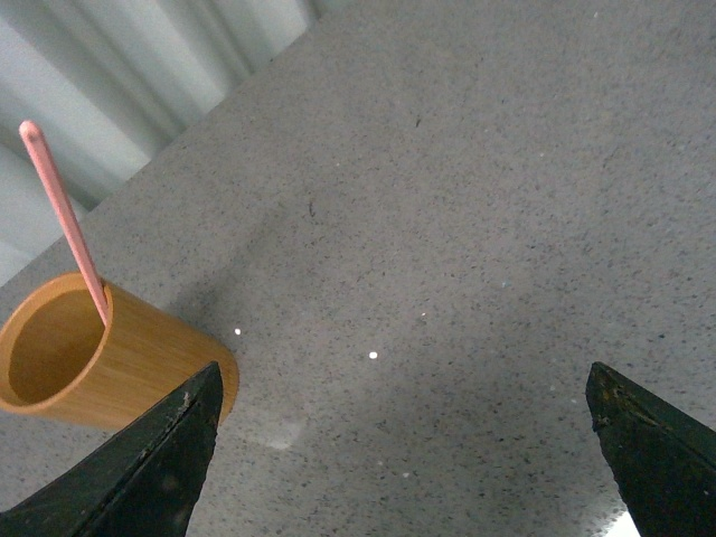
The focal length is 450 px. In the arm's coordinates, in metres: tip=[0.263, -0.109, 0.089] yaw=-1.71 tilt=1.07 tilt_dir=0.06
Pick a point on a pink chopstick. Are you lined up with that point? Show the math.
Pink chopstick: pixel (30, 133)
Going straight down, the gripper lands at: (485, 467)
Offset right in the image ≈ -0.148 m
Offset up in the image ≈ 0.110 m
Image right, in the arm's axes = (cos(yaw), sin(yaw)) = (cos(-1.71), sin(-1.71)) = (-0.139, -0.990)
Image up, in the arm's axes = (-sin(yaw), cos(yaw)) = (0.990, -0.139)
Move = offset right × image right + offset up × image up = -0.148 × (-0.139, -0.990) + 0.110 × (0.990, -0.139) = (0.129, 0.131) m
Target = tip + move = (0.263, -0.109) + (0.129, 0.131) = (0.392, 0.022) m
Length of the move = √(0.129² + 0.131²) = 0.184 m
Lined up (within 0.02 m)? 0.184 ≥ 0.02, so no
